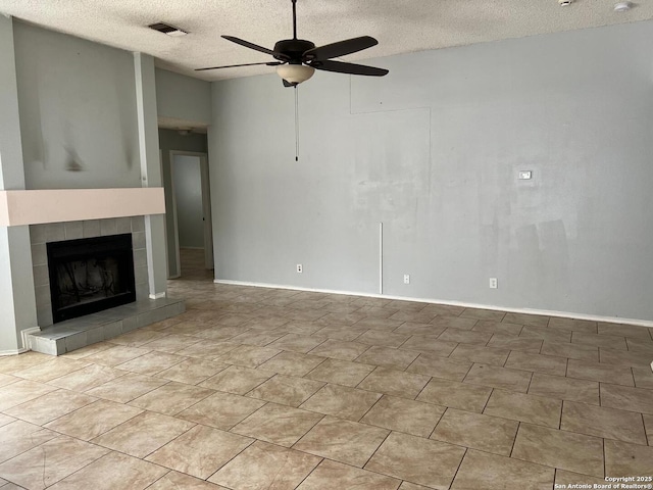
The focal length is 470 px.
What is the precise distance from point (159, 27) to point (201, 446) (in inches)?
144

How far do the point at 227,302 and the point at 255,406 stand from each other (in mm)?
2958

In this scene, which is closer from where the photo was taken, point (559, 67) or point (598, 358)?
point (598, 358)

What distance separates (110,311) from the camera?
486 centimetres

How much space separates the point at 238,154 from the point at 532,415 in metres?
5.13

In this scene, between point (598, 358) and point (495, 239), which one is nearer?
point (598, 358)

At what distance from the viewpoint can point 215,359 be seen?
3.84 meters

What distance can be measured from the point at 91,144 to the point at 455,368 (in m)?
4.12

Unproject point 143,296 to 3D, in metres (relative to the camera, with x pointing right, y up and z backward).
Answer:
(-2.13, -0.60, -5.43)

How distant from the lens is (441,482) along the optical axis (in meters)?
2.18

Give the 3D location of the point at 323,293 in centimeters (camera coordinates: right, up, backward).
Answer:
(-3, -64, -620)

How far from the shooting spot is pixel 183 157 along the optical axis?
11.3 m

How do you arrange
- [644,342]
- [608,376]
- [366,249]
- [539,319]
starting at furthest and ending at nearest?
[366,249]
[539,319]
[644,342]
[608,376]

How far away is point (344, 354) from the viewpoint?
390 centimetres

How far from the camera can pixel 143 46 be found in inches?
195

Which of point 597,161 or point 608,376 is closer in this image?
point 608,376

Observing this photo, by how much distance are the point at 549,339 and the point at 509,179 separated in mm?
1764

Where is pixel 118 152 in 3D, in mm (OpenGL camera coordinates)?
(-2265, 1007, -5090)

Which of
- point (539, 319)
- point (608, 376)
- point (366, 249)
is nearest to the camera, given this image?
point (608, 376)

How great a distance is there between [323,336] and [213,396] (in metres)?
1.46

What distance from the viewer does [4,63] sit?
13.0ft

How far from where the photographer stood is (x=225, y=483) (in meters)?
2.22

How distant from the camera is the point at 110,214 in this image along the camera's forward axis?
4836 mm
